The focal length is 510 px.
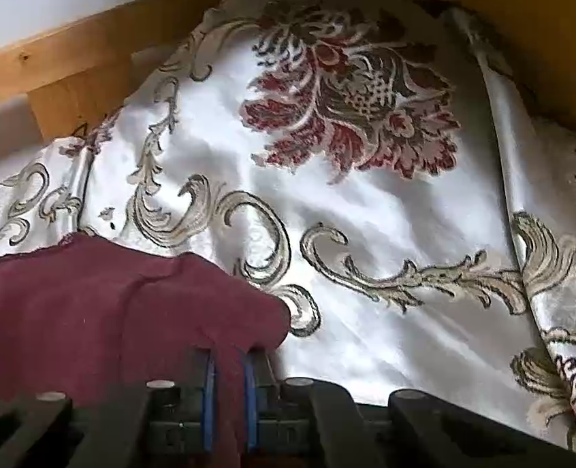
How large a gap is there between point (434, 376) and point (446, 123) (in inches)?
6.95

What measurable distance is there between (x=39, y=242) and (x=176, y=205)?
12.8 centimetres

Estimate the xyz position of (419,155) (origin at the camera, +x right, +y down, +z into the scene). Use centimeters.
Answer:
(8.3, -4.9, 30.8)

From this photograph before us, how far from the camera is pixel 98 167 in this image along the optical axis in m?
0.411

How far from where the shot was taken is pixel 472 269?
9.94 inches

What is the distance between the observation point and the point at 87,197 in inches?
15.34

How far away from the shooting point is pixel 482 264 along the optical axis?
252 millimetres

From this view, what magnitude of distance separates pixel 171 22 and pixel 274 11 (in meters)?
0.173

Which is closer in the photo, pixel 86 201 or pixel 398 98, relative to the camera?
pixel 398 98

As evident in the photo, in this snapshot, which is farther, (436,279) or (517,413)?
(436,279)

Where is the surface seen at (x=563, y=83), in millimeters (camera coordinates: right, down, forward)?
(201, -107, 316)

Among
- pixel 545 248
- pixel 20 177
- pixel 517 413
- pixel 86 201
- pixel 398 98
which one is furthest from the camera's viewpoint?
pixel 20 177

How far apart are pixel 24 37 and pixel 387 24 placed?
42.5cm

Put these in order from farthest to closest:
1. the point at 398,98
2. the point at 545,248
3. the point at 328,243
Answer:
the point at 398,98, the point at 328,243, the point at 545,248

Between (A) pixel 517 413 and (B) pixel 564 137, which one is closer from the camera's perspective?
(A) pixel 517 413

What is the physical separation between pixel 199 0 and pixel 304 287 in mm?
392

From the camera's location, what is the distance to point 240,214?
1.010 feet

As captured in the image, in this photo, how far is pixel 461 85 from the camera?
1.087ft

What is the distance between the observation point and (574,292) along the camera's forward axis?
209mm

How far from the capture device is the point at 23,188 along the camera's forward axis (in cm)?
45.2

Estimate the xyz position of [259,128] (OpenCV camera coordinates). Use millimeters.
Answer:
(-19, -71, 337)

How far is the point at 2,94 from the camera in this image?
1.548 ft

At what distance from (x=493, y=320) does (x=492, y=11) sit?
25.5 centimetres
